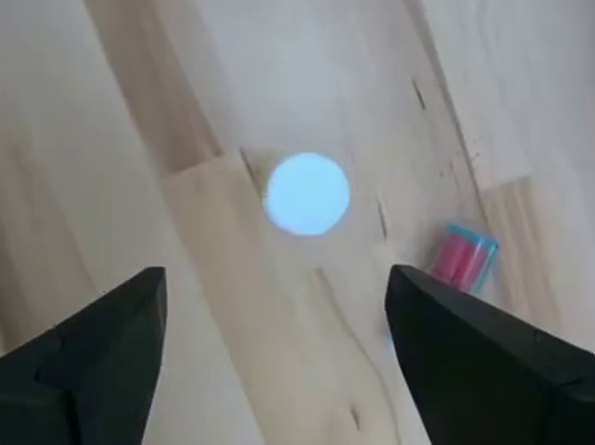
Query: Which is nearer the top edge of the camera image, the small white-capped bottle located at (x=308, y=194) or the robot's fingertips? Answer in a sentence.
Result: The small white-capped bottle located at (x=308, y=194) is closer to the top edge than the robot's fingertips.
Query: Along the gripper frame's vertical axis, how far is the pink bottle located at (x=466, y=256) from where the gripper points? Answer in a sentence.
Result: The gripper's vertical error to the pink bottle located at (x=466, y=256), expressed in its own frame, is 4.0 centimetres down.
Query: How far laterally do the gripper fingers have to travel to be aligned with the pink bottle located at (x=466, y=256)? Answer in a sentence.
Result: That's 9.0 centimetres to the right.
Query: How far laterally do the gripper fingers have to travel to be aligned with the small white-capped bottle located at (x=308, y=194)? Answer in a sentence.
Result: That's 1.3 centimetres to the right.
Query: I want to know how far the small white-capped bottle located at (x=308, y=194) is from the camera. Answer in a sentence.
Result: The small white-capped bottle located at (x=308, y=194) sits about 15.5 centimetres away.
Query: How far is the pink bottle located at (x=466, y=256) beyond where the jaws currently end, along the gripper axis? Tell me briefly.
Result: 9.6 centimetres forward.
